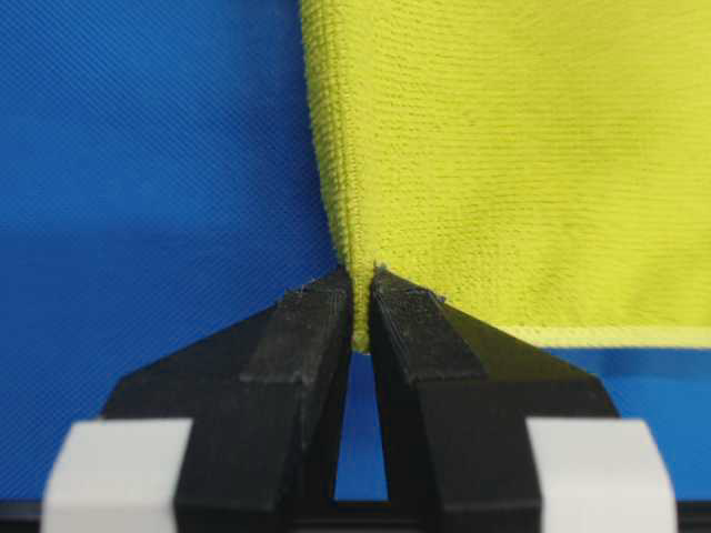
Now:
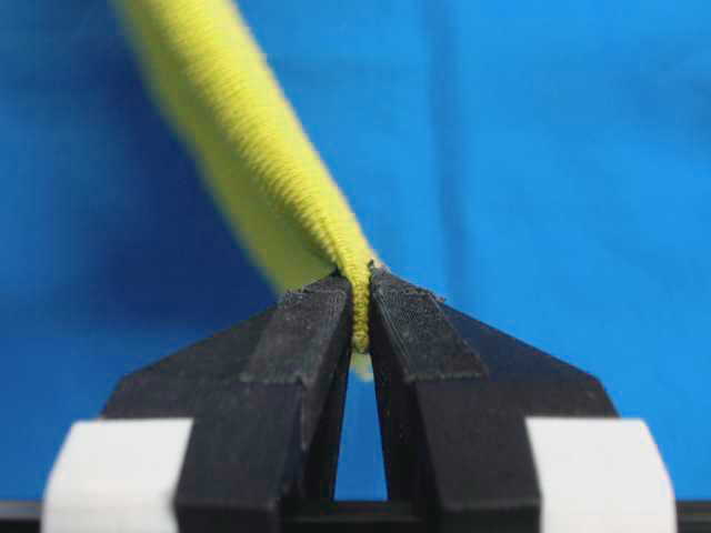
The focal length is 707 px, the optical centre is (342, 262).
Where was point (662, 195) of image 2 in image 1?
out of view
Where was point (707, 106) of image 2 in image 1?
out of view
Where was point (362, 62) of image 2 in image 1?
out of view
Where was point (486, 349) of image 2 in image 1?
on the gripper
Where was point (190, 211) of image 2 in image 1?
out of view
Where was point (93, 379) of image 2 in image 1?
[33, 178]
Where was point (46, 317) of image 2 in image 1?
out of view
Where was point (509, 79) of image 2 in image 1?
out of view
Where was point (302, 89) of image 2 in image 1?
out of view
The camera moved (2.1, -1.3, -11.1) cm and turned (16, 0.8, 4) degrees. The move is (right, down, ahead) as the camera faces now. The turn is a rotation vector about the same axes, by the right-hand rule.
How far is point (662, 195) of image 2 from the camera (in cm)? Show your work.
In image 1: out of view, so can't triangulate
Depth by eye ≈ 32.8 cm
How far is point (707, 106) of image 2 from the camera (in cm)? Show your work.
In image 1: out of view, so can't triangulate
Depth by eye ≈ 34.1 cm
